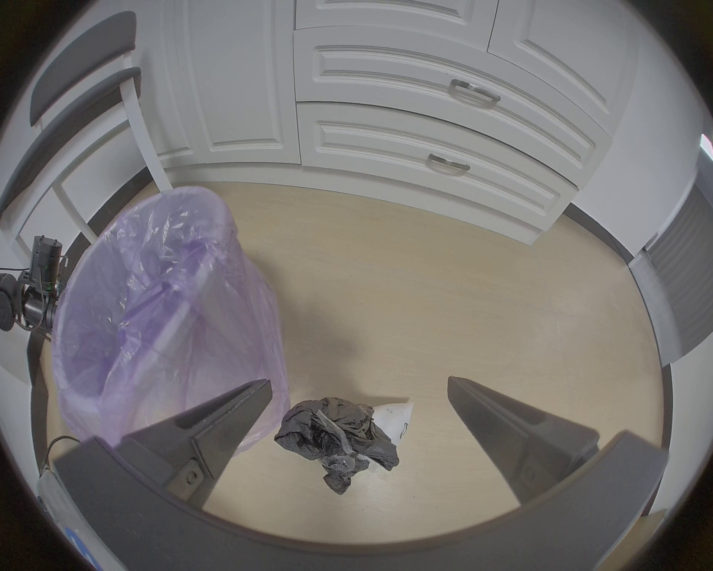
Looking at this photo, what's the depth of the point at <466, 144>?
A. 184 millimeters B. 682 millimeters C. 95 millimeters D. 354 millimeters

D

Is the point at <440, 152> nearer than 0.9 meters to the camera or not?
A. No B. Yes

B

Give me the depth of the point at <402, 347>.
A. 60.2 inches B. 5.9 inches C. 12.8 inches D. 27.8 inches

C

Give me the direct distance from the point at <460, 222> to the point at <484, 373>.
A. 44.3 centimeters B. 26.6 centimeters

A

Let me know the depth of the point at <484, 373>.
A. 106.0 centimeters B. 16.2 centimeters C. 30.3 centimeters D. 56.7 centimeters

C

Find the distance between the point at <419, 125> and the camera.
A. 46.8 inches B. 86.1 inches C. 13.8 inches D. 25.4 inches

C

